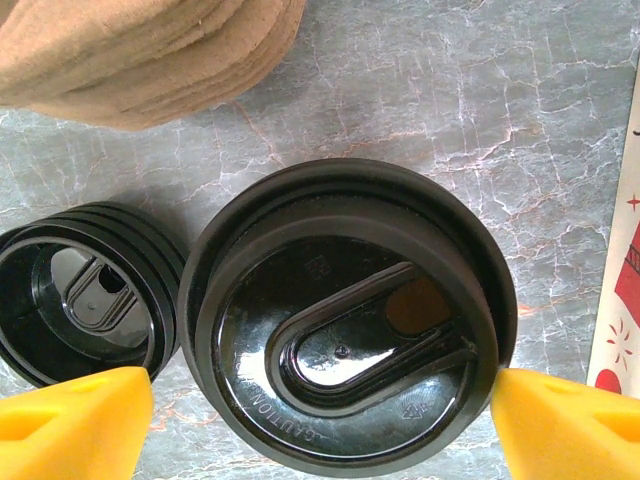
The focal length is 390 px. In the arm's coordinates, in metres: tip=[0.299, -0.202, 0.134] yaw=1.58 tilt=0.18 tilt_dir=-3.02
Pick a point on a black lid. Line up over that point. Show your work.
Black lid: at (345, 325)
Where the gripper would land: (320, 375)
Error right in the image ~ 0.006 m
Error up in the image ~ 0.014 m
Image right, in the arm's axes = (cos(yaw), sin(yaw)) = (cos(1.58), sin(1.58)) = (-0.009, 1.000)
Image up, in the arm's axes = (-sin(yaw), cos(yaw)) = (-1.000, -0.009)
Move = error right * image right + error up * image up = 0.006 * (-0.009, 1.000) + 0.014 * (-1.000, -0.009) = (-0.014, 0.006) m
New position = tip + move = (0.299, -0.202) + (-0.014, 0.006) = (0.285, -0.196) m
Distance to move = sqrt((-0.014)**2 + 0.006**2) = 0.015 m
Already lined up (within 0.02 m)? 0.015 < 0.02, so yes
